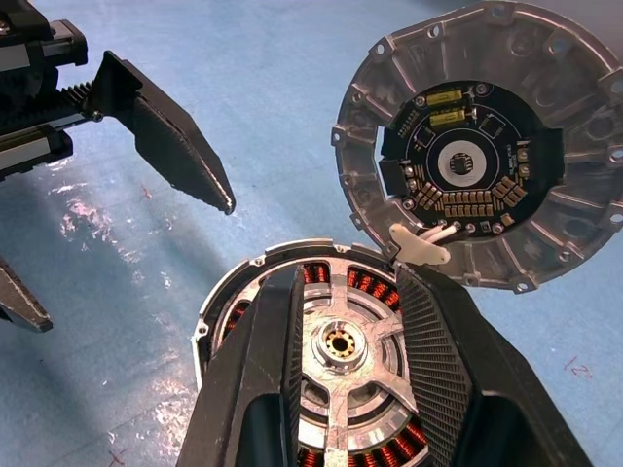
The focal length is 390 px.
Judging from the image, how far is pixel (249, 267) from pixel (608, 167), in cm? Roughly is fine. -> Approximately 12 cm.
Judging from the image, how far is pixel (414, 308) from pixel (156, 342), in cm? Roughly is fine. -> Approximately 12 cm.
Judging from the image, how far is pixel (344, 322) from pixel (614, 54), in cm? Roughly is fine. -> Approximately 11 cm.
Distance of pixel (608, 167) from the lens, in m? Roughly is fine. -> Approximately 0.10 m.
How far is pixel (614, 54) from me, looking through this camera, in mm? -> Approximately 93 mm.
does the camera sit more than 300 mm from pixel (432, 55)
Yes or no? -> No.
